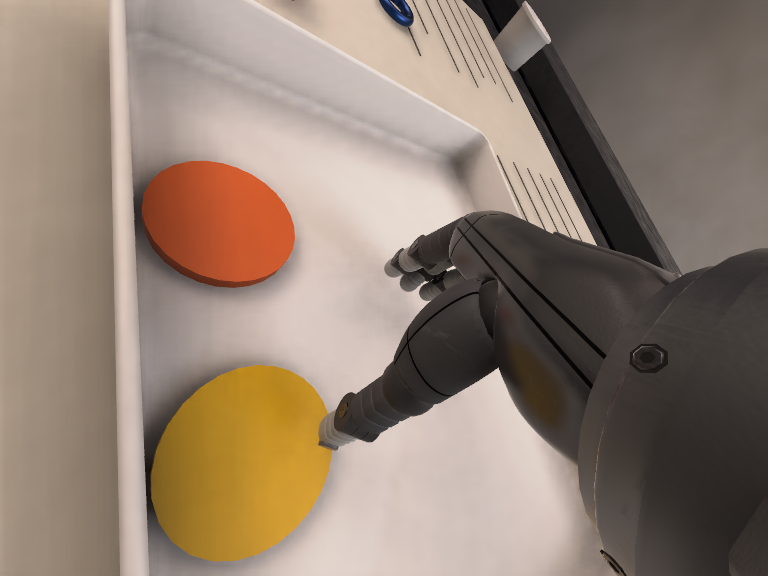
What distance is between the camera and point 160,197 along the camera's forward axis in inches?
5.27

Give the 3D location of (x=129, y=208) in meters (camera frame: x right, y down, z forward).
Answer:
(-0.079, -0.025, 0.093)

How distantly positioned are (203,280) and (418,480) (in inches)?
6.11

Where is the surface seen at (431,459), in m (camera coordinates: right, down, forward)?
(0.029, 0.103, 0.180)

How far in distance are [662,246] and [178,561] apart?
1.394 metres

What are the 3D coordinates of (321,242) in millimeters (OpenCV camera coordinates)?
(-40, -29, 190)

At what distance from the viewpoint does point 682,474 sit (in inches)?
1.16

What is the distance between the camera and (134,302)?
0.085m

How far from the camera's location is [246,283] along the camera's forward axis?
0.147 meters

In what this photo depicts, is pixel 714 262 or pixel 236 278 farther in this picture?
pixel 714 262

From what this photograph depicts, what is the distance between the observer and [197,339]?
0.129 meters

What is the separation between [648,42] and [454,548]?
2.466 meters

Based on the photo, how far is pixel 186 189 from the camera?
0.142 m

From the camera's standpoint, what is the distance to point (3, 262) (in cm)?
10.7

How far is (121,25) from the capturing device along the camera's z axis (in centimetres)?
11.3

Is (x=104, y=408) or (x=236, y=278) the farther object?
(x=236, y=278)

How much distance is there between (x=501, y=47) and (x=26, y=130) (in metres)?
1.107

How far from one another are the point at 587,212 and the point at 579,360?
97.3cm

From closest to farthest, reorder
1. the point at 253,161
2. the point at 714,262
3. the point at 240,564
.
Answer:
the point at 240,564
the point at 253,161
the point at 714,262

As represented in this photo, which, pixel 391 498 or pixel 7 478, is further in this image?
pixel 391 498

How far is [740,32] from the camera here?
4.500 feet

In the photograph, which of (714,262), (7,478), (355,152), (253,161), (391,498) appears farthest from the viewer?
(714,262)

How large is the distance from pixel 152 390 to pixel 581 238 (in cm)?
68.9
